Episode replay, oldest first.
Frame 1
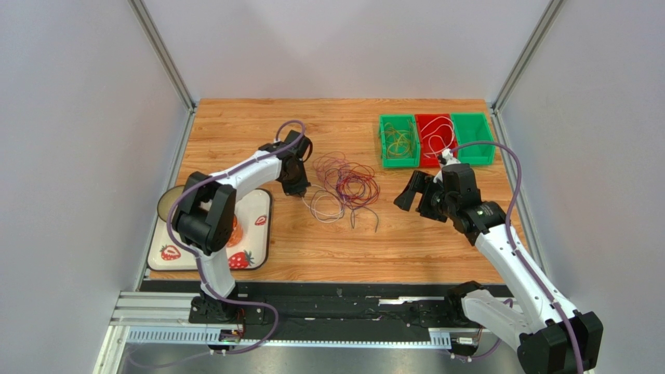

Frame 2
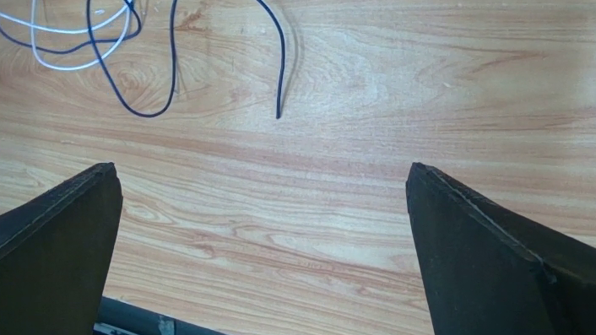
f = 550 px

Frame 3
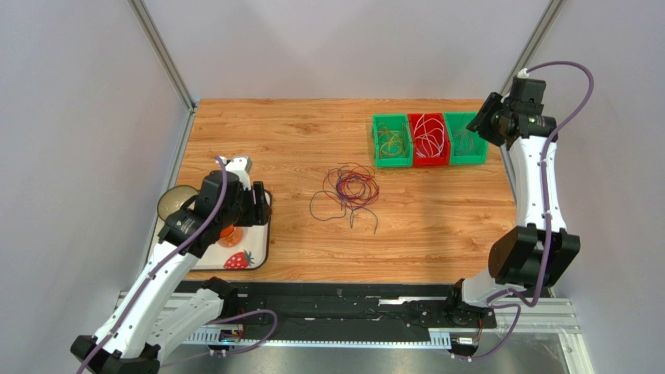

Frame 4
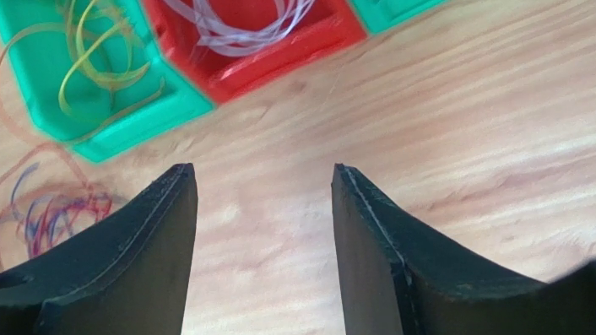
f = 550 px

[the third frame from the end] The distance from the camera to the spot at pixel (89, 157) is 38.5 cm.
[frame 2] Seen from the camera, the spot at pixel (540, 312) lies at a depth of 8.0 cm.
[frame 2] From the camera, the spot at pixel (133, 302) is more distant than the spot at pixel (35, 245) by 30.7 cm.
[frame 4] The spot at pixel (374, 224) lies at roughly 9.9 cm from the camera.
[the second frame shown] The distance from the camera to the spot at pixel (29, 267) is 9.2 cm.
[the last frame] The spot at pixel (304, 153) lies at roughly 41.3 cm from the camera.
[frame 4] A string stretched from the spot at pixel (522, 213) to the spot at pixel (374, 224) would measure 30.9 cm.
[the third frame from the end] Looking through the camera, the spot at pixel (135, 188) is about 37.3 cm away.
